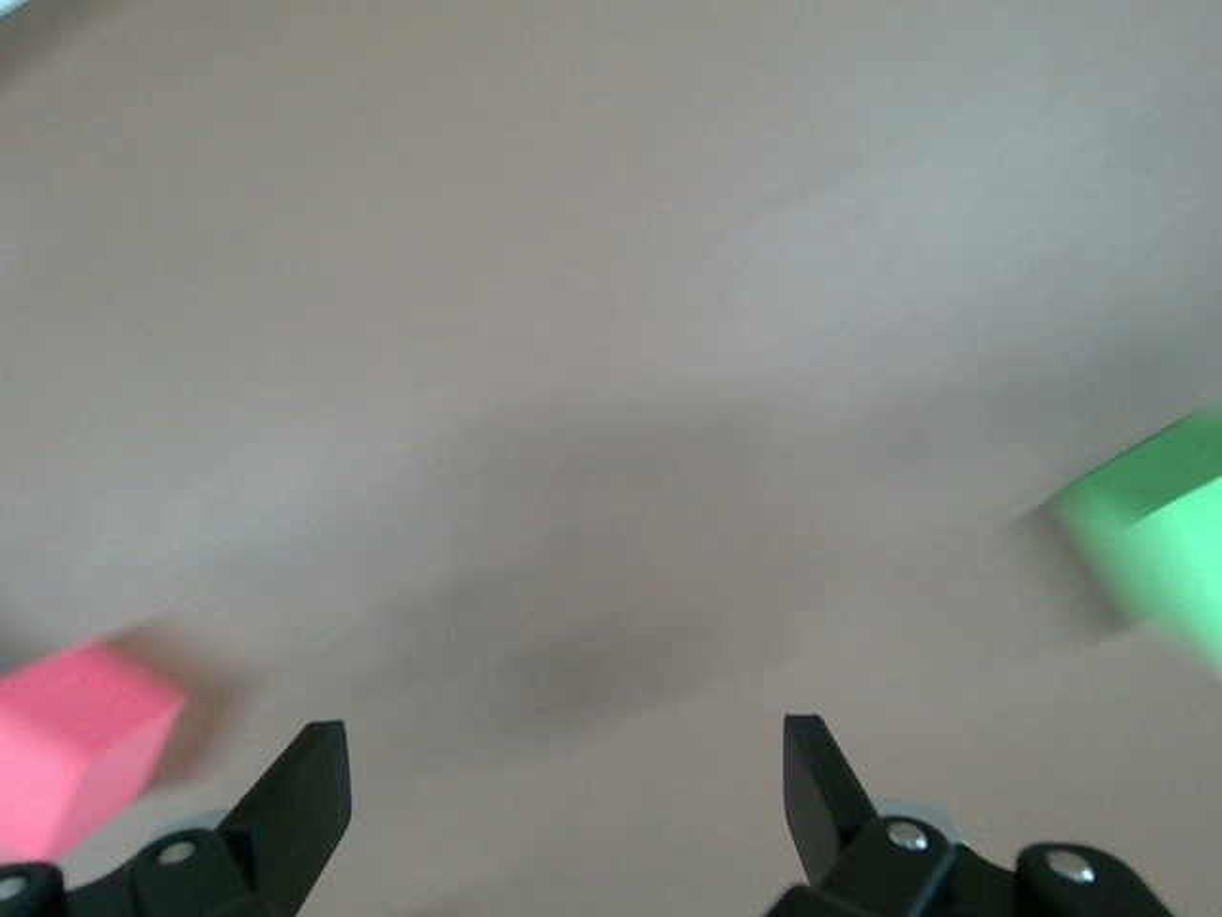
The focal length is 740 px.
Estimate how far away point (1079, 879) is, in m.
0.09
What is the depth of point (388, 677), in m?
0.35
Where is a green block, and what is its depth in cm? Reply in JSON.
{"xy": [1142, 516], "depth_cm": 24.6}
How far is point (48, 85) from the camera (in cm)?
33.3
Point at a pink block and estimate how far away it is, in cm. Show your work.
Location: (86, 717)
Opposite edges: (92, 644), (92, 831)
Apparent size = 831 - 644 = 187 px
Real size ≈ 8.7 cm
Distance from the camera = focal length · real size / apparent size = 740 · 8.7 / 187 = 34.4 cm
